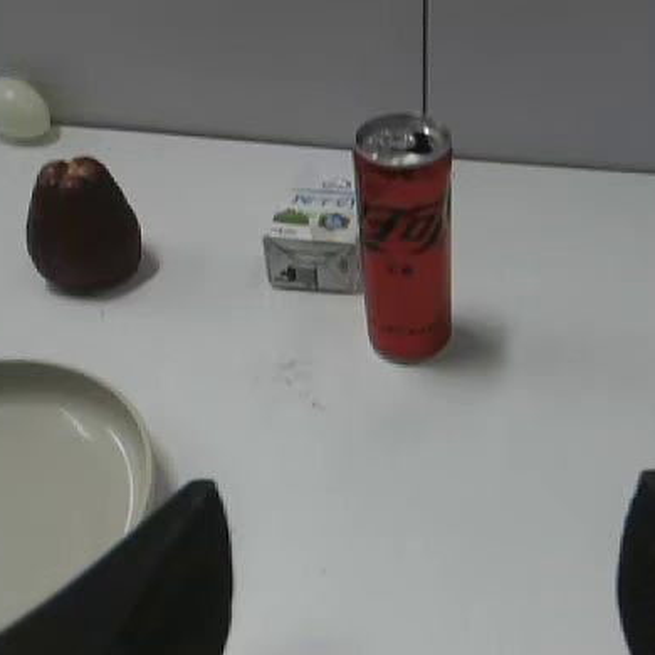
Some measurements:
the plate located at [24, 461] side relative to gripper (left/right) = Left.
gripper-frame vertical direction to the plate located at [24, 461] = Down.
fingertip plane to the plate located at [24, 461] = 0.31 meters.
